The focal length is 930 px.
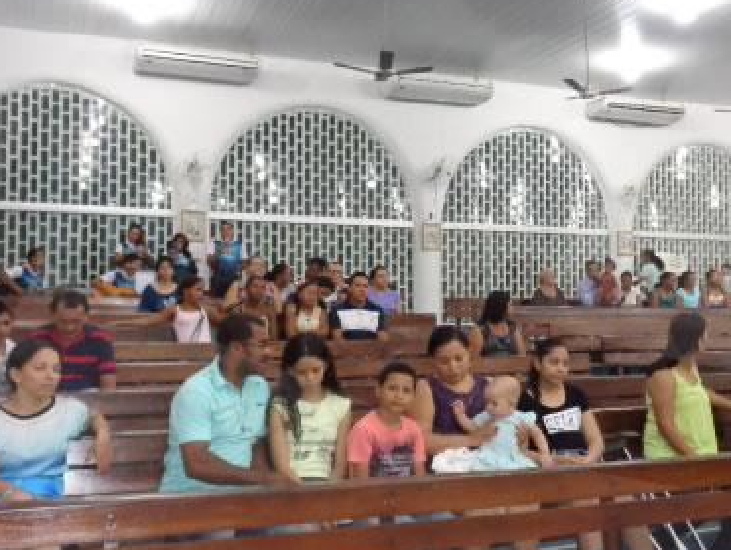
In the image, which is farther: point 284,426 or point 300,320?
point 300,320

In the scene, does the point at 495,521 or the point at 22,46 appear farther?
the point at 22,46

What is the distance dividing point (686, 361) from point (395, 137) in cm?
745

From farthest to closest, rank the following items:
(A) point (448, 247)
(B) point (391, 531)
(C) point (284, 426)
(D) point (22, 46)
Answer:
(A) point (448, 247) → (D) point (22, 46) → (C) point (284, 426) → (B) point (391, 531)

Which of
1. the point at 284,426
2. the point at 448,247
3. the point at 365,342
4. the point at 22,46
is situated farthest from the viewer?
the point at 448,247

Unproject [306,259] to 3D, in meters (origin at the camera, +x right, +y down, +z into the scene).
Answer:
(-0.62, -0.17, 9.98)

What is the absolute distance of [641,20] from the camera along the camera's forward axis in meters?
8.37

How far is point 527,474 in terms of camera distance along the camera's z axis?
6.69 ft

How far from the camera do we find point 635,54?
9.44 m

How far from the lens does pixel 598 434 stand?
9.46ft

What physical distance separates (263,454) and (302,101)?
24.5ft

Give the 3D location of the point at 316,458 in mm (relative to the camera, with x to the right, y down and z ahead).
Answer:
(-143, 536, 2755)

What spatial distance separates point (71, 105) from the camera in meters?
9.02

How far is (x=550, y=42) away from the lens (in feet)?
29.8

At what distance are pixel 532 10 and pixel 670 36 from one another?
1653 mm

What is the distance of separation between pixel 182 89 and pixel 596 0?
411 centimetres

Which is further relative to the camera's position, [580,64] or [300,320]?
[580,64]

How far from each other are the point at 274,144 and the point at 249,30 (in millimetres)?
1388

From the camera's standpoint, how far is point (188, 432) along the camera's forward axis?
8.66 ft

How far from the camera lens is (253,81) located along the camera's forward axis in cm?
963

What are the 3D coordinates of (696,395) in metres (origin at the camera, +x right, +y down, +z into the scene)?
(1.09, 0.40, 3.02)

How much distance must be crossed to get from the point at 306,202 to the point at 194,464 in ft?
24.6

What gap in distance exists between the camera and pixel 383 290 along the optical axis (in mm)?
7177
